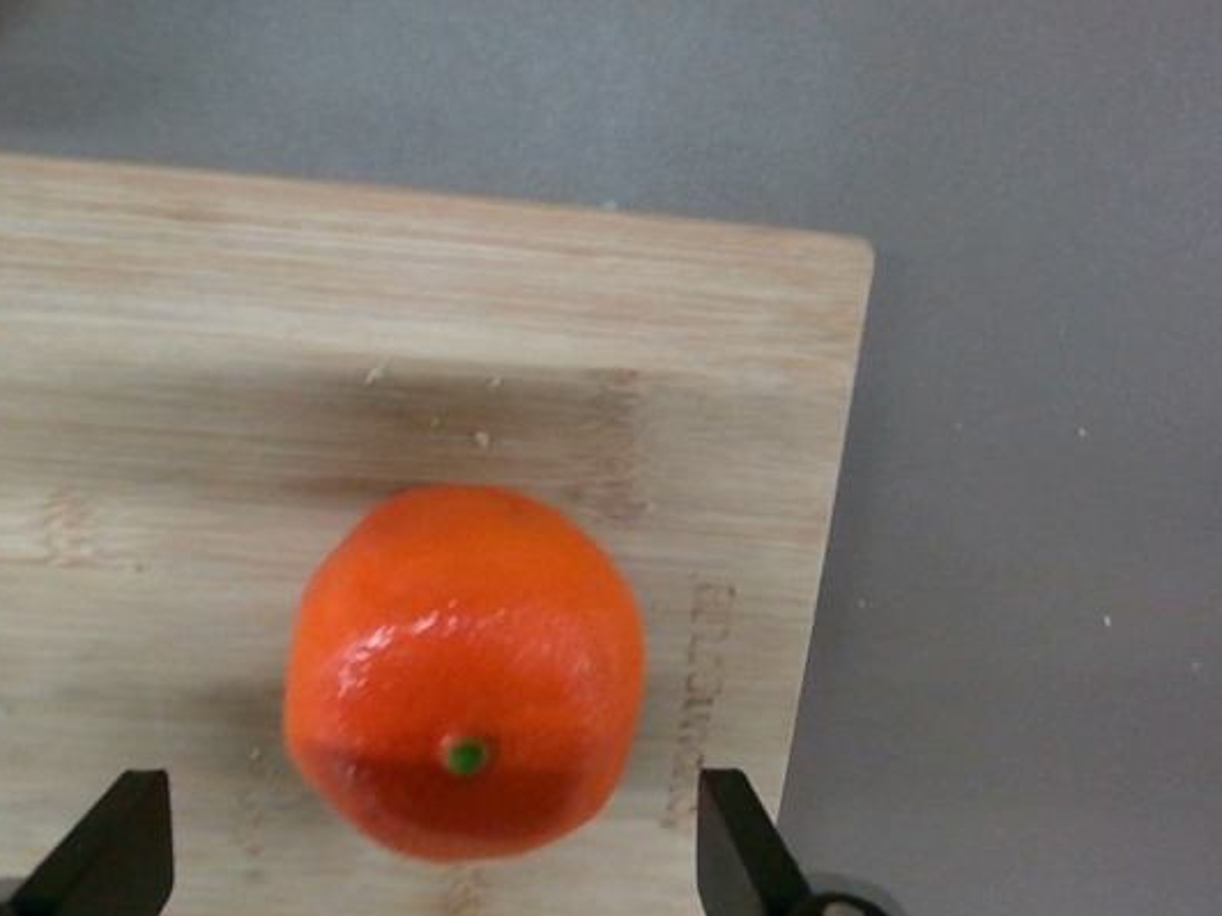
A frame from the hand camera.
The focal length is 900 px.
In this shot, the vertical image direction of the wooden cutting board @ (120, 390) with respect to the orange @ (468, 670) is up.
The orange @ (468, 670), when compared with the wooden cutting board @ (120, 390) in the photo, sits on the right.
